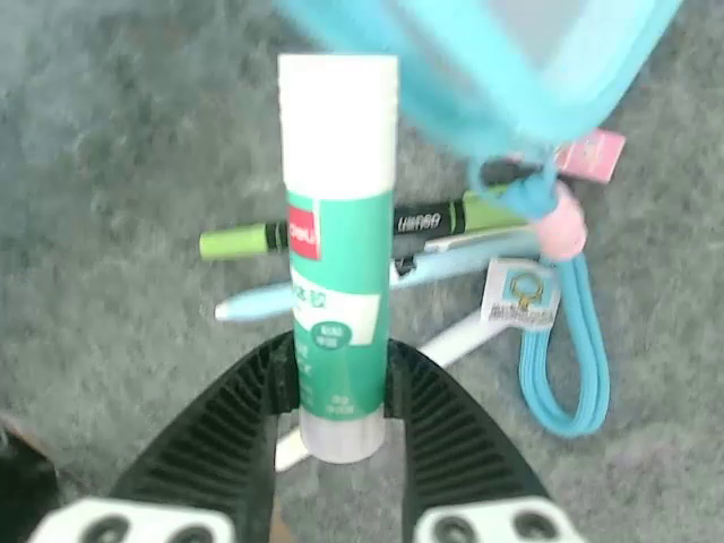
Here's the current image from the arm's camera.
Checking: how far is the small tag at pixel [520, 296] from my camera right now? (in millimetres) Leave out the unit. 215
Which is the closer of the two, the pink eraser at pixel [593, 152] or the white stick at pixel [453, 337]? pink eraser
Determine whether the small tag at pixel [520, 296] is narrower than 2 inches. Yes
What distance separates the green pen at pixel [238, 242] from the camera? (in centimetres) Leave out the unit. 19.9
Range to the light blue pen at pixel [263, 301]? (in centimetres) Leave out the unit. 21.0
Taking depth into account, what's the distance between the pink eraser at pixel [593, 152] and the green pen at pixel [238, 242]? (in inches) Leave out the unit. 5.4
